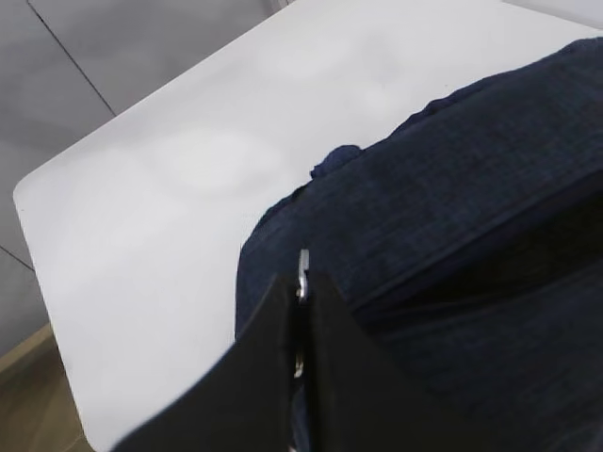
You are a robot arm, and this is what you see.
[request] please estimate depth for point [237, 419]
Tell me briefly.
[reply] Depth: 6.2 cm.
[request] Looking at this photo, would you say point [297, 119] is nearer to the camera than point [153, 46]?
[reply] Yes.
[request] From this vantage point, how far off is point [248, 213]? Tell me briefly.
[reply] The camera is 46.8 cm from point [248, 213].
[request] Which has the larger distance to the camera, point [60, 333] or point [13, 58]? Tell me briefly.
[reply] Probably point [13, 58].
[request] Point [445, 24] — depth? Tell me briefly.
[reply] 58.2 cm, roughly.
